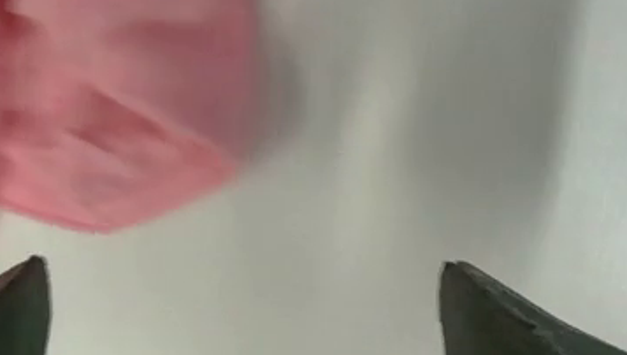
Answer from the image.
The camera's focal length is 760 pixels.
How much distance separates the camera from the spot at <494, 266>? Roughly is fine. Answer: Maybe 8 in.
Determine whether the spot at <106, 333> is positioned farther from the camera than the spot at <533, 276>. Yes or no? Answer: yes
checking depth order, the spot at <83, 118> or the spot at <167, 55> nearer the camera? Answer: Should be the spot at <167, 55>.
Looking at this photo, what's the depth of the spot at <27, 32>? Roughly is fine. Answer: About 8 in.
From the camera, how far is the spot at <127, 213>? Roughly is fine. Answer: Looks like 8 in.
